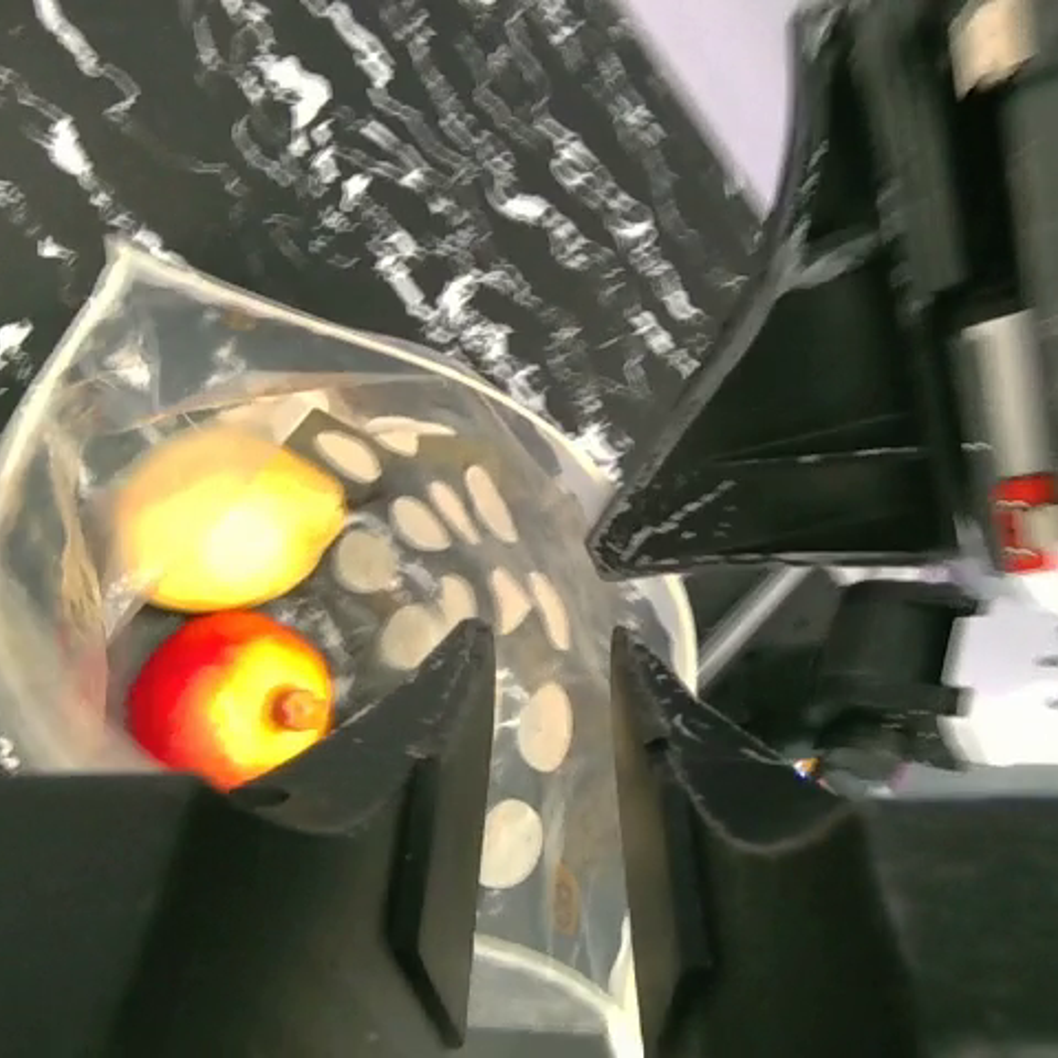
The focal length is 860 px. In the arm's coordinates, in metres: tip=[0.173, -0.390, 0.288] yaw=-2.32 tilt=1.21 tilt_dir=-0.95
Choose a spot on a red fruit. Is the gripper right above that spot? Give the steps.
Red fruit: at (234, 695)
Going straight down, the gripper lands at: (306, 723)
Error right in the picture: about -0.027 m
Error up in the picture: about 0.009 m
Picture right, in the arm's axes = (cos(yaw), sin(yaw)) = (cos(-2.32), sin(-2.32)) = (-0.681, -0.732)
Picture up, in the arm's axes = (-sin(yaw), cos(yaw)) = (0.732, -0.681)
Move = error right * picture right + error up * picture up = -0.027 * (-0.681, -0.732) + 0.009 * (0.732, -0.681) = (0.025, 0.014) m
Goal = tip + move = (0.173, -0.390) + (0.025, 0.014) = (0.198, -0.376) m
Length of the move = sqrt(0.025^2 + 0.014^2) = 0.029 m
Lined up (within 0.02 m)? 0.029 >= 0.02, so no
